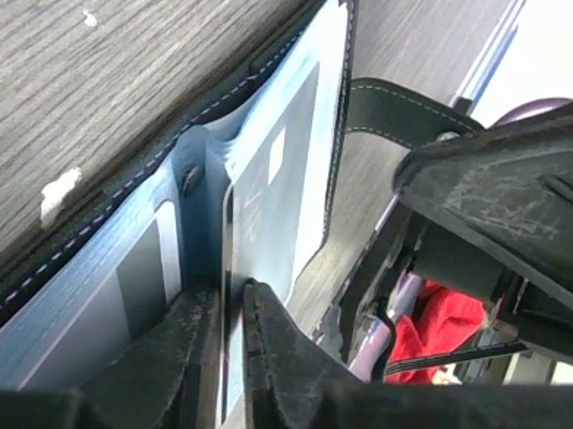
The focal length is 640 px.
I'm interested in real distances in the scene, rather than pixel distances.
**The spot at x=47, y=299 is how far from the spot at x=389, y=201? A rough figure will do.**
0.28 m

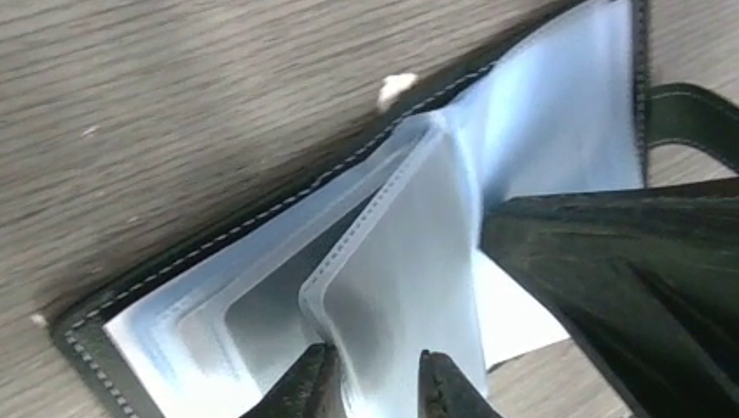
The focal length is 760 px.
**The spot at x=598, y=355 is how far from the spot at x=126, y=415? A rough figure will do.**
0.11 m

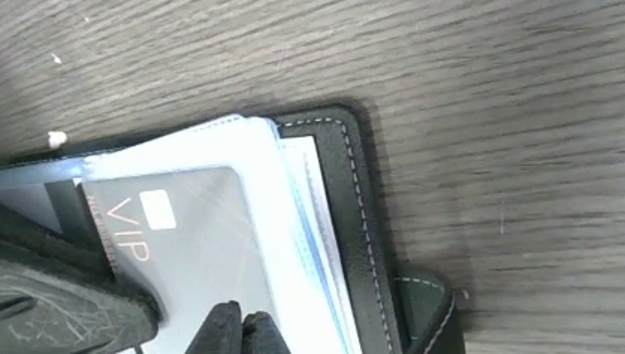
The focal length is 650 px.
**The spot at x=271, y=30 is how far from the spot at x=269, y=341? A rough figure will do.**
0.07 m

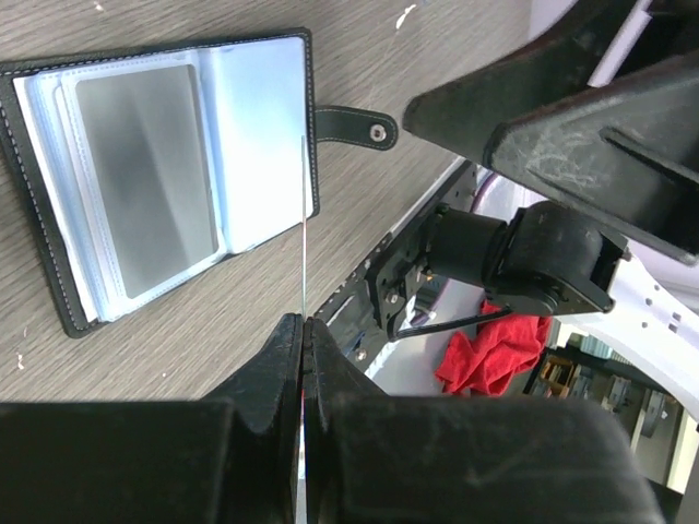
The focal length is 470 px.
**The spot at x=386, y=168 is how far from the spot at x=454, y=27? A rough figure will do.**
0.14 m

